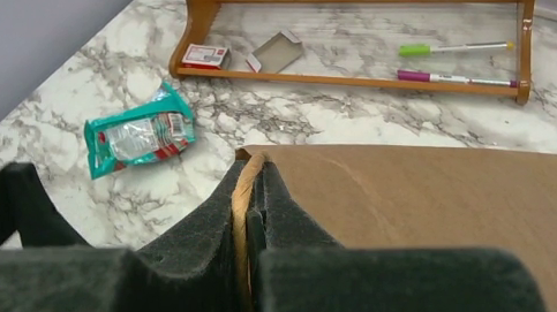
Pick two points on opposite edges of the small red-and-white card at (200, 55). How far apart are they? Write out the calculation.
Actual span ≈ 7.2 cm
Endpoints: (185, 54), (230, 58)
Span in the image = sqrt((230 - 185)^2 + (58 - 54)^2) = 45 px
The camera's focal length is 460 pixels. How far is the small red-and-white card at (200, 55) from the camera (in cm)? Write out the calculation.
Depth = focal length * actual span / span in the image = 460 * 7.2 / 45 = 73.6 cm
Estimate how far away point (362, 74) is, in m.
0.629
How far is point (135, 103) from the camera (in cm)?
72.0
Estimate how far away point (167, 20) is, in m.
0.825
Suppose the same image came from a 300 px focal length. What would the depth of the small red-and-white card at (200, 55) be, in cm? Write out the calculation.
Depth = focal length * actual span / span in the image = 300 * 7.2 / 45 = 48.0 cm
